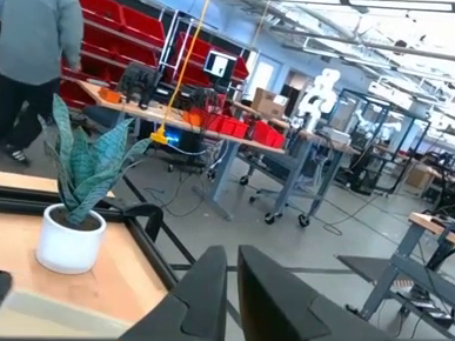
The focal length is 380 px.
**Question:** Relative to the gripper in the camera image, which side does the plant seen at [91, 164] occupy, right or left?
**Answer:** Left.

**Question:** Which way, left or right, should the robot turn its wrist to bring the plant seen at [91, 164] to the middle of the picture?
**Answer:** Left.

